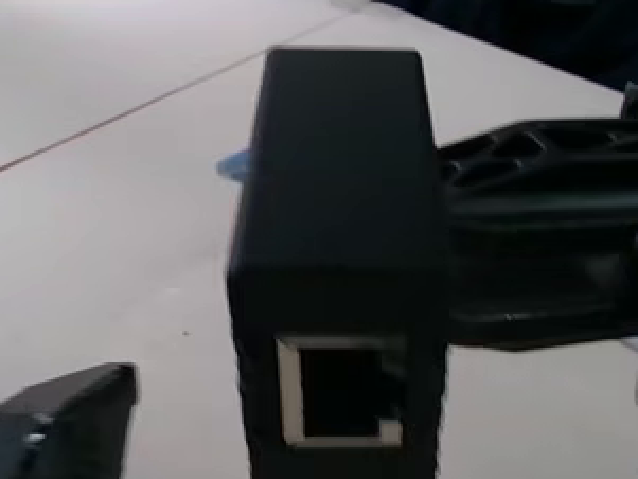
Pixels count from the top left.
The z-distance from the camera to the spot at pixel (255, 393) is 8.9 cm.
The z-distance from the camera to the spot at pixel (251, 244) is 8.6 cm.
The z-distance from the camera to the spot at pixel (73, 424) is 8.0 cm.
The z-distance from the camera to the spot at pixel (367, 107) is 11.1 cm.
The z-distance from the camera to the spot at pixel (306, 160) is 10.0 cm.
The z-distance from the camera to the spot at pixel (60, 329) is 27.2 cm.
